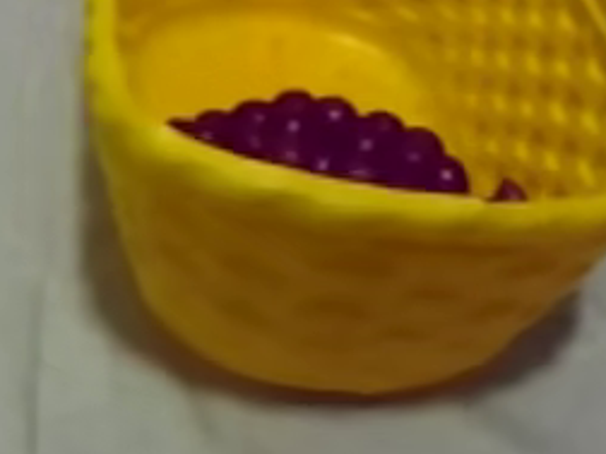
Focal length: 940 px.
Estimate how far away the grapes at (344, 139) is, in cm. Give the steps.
Real span ≈ 8.3 cm
Edge pixels: (226, 110), (464, 170)
Span in pixels = √((464 - 226)² + (170 - 110)²) = 245 px
Depth = focal length × real span / span in pixels = 940 × 8.3 / 245 = 31.8 cm
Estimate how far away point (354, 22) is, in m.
0.395
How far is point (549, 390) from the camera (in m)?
0.316
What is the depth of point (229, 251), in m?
0.230
